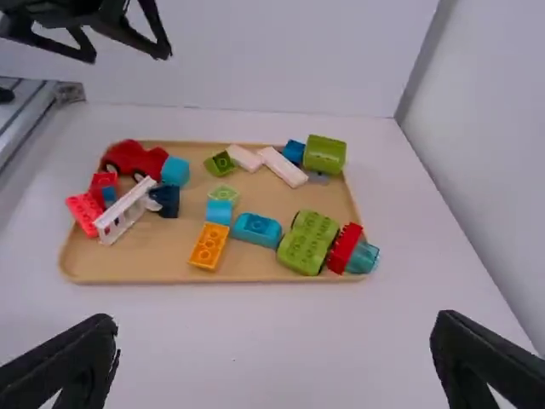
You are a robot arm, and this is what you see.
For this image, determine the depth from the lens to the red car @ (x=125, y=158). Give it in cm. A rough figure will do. about 49 centimeters
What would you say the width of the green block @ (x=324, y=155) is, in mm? about 64 millimeters
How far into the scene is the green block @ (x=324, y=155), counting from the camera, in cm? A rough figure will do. about 53 centimeters
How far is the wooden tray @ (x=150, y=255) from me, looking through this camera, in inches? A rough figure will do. about 16 inches
